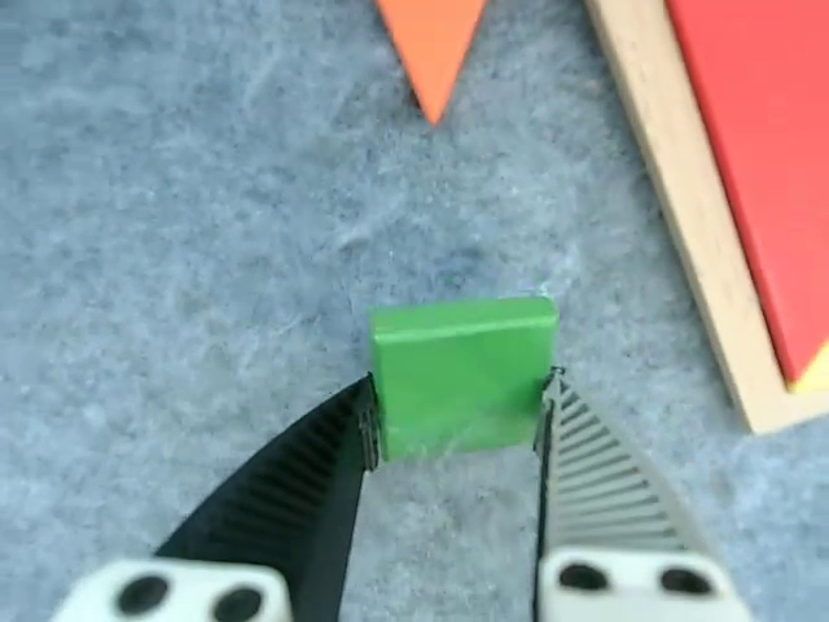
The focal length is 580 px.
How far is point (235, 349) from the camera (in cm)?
13.9
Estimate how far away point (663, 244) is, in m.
0.124
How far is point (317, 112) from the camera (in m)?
0.113
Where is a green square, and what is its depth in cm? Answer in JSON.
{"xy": [463, 369], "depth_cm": 11.9}
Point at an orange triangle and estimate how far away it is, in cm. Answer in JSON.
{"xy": [430, 36], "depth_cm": 9.8}
